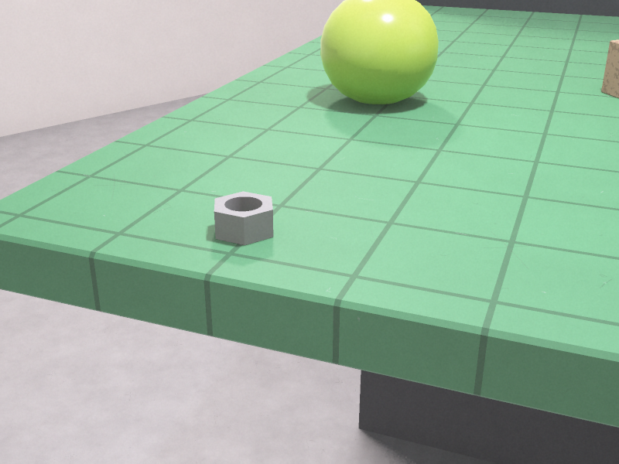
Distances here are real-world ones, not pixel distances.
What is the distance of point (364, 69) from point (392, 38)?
0.088 ft

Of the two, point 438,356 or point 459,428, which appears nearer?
point 438,356

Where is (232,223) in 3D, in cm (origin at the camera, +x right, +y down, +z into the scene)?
(-3.3, -0.4, 32.2)

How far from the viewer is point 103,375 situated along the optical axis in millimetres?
1407

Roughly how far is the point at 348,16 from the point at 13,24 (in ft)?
8.021

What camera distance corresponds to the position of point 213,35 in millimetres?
3196

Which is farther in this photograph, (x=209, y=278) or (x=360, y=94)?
(x=360, y=94)

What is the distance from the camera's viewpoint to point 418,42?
48.8 cm

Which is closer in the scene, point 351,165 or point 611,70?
point 351,165

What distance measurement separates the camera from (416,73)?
497 mm

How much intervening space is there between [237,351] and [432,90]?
1005 millimetres

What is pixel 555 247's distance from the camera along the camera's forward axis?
1.062 feet

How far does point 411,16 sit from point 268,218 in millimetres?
226

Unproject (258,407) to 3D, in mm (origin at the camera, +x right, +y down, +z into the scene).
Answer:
(-90, 312, 1324)

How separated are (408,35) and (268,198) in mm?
202

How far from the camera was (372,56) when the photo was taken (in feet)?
1.588

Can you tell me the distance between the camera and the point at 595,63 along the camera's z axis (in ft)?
2.135

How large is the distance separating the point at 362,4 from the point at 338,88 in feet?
0.194

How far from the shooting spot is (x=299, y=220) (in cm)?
34.8

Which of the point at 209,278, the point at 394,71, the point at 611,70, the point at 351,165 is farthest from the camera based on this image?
the point at 611,70

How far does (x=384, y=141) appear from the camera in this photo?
1.494 ft

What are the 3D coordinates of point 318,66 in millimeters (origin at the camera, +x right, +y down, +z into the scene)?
(8, -141, 636)

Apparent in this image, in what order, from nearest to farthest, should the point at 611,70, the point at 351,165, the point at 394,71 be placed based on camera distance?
the point at 351,165
the point at 394,71
the point at 611,70
